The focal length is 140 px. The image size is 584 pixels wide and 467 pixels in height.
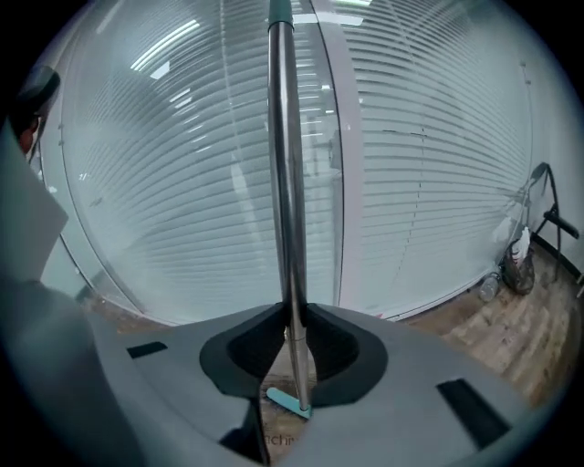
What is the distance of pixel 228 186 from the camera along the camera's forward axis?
0.648 feet

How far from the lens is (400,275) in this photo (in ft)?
0.919

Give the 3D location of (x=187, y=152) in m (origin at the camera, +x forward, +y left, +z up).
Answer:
(0.170, 0.169, 0.129)

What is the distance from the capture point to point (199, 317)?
363mm

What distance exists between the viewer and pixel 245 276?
10.99 inches

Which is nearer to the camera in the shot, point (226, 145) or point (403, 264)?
point (226, 145)

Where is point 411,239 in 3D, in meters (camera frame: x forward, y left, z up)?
(0.236, -0.247, -0.012)

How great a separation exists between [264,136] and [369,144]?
14.9cm

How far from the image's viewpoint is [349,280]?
28.2cm

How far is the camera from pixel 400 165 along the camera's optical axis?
17.3 cm

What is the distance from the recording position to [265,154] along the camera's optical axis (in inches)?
6.96

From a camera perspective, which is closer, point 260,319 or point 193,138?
point 260,319

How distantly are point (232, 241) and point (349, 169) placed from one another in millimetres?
229

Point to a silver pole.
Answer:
(290, 211)

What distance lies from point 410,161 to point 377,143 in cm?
6.9

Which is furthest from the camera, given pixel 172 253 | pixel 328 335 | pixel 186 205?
pixel 172 253

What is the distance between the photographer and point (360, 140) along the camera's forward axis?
0.530 feet

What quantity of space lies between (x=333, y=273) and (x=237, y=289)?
22.0 centimetres
